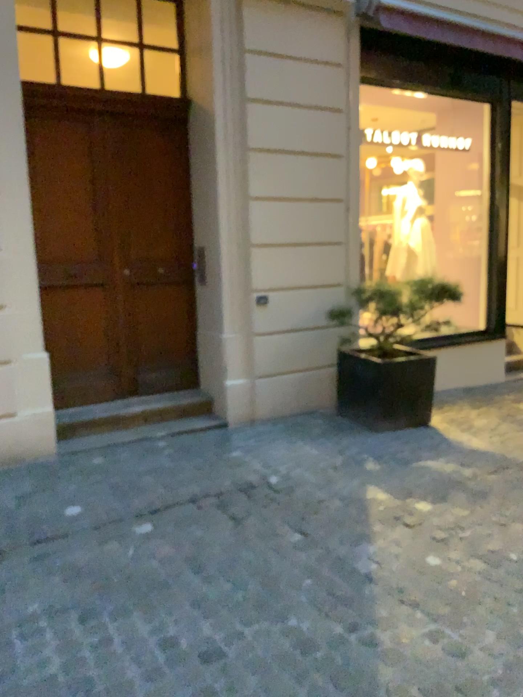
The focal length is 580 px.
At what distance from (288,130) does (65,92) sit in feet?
5.88

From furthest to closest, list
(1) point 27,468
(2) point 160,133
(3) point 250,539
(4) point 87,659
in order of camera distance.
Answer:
(2) point 160,133 > (1) point 27,468 > (3) point 250,539 > (4) point 87,659

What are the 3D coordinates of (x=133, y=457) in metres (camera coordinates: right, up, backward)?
(-0.90, -0.83, -4.16)

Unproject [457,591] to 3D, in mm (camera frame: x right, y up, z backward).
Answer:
(793, -1005, -2346)

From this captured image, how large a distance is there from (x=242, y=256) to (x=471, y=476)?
8.06 ft

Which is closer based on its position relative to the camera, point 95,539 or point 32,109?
point 95,539

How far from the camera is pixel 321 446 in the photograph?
444 cm

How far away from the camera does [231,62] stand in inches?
183

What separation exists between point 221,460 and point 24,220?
2139 mm

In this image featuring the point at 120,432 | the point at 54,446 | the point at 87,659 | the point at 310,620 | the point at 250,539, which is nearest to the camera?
the point at 87,659

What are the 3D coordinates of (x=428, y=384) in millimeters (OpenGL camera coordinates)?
(1419, -366, -4953)

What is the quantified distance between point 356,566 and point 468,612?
20.6 inches

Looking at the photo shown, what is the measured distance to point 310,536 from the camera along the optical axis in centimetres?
289

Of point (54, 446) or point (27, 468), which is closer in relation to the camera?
point (27, 468)

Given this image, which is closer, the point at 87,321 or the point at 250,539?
the point at 250,539

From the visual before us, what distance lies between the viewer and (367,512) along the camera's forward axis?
3.18 metres

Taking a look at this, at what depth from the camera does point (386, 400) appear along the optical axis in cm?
483

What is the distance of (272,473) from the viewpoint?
151 inches

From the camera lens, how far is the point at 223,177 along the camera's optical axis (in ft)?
15.5

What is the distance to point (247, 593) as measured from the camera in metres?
2.37

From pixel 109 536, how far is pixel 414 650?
1.65 m

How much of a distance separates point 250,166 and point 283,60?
36.8 inches

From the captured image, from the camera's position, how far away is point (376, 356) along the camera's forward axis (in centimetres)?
484
